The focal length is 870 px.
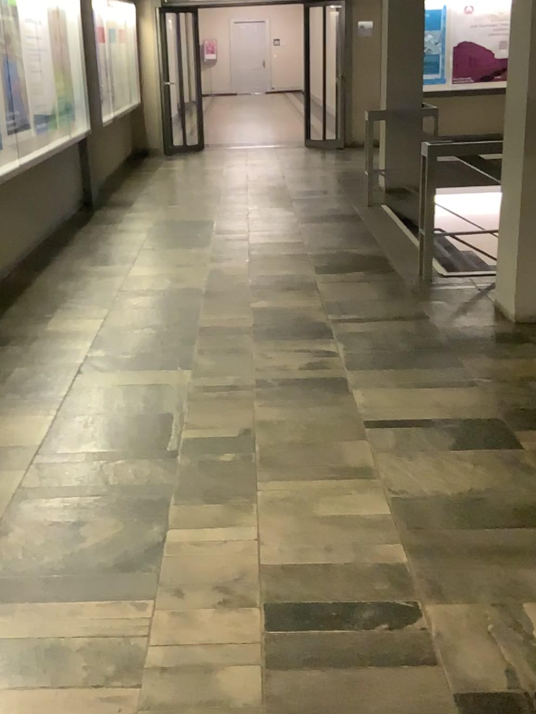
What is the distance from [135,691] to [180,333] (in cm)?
277

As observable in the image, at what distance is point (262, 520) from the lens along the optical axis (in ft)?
9.70

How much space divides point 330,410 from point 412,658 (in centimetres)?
162

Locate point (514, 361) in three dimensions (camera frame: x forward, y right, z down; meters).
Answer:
(4.34, 1.21, 0.02)

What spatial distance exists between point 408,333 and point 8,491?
7.81ft

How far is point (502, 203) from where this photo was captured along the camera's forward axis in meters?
4.73

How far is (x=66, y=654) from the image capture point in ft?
7.59

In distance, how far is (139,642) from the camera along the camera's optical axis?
2365mm

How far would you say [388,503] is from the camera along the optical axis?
3039 millimetres

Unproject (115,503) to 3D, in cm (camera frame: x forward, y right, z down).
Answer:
(308, -54, 52)

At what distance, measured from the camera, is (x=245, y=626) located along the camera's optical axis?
2.42 m

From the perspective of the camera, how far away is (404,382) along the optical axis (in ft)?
13.4

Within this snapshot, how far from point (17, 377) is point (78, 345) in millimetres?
489

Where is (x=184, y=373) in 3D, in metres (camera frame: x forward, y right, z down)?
(4.25, -0.41, 0.08)

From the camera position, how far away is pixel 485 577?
262cm

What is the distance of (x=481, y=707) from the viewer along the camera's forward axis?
212 cm
